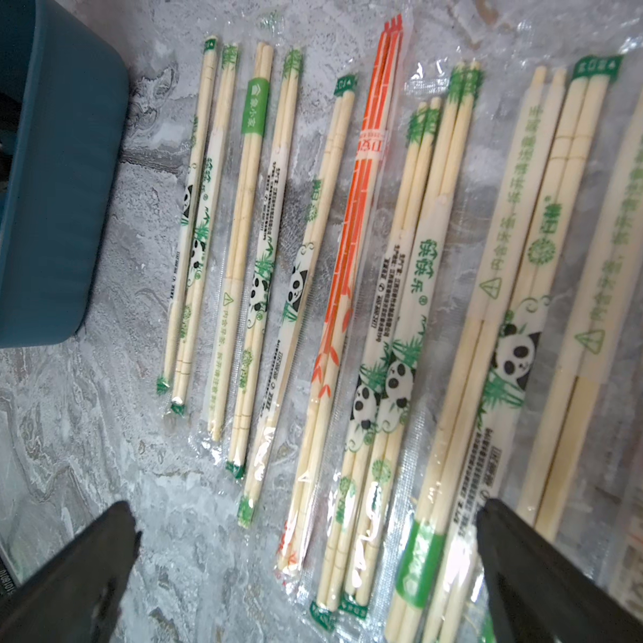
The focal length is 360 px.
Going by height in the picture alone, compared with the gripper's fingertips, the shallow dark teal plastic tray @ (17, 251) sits higher.
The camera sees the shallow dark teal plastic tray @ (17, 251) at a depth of 22.9 centimeters.
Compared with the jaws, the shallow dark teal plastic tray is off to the left.
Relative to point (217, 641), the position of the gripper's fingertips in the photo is higher.
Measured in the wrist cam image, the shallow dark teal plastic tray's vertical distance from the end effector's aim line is 2.1 centimeters up.
